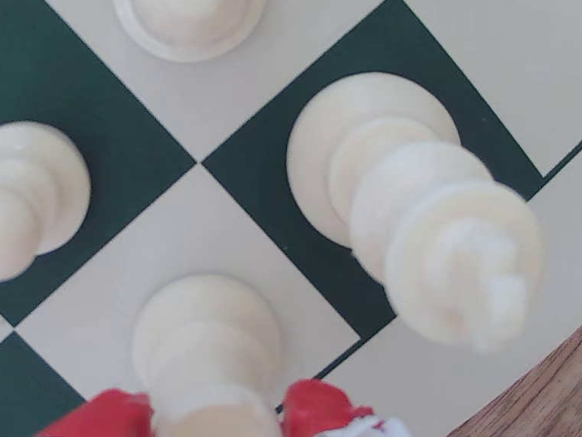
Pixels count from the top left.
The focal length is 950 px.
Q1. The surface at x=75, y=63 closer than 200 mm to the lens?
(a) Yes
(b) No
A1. a

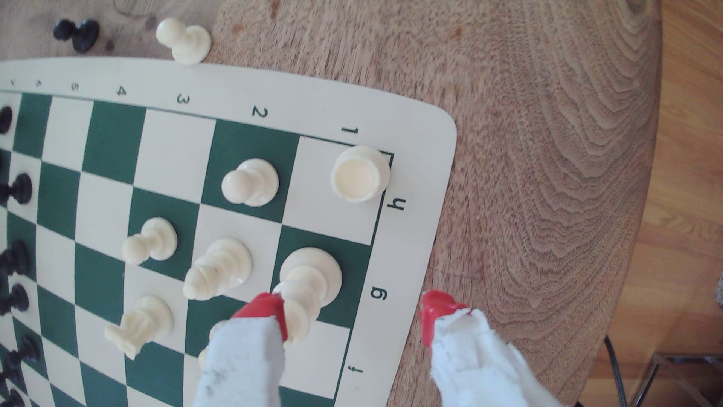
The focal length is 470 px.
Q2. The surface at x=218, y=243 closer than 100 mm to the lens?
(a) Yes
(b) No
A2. b

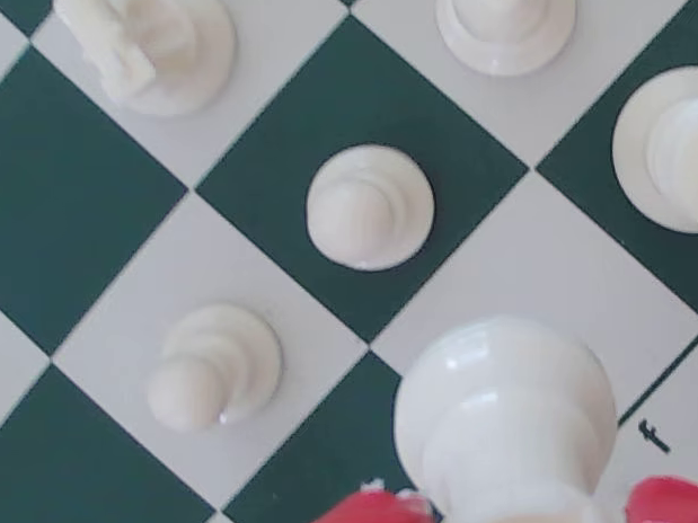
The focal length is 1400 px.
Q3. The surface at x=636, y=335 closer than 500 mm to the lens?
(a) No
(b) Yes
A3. b

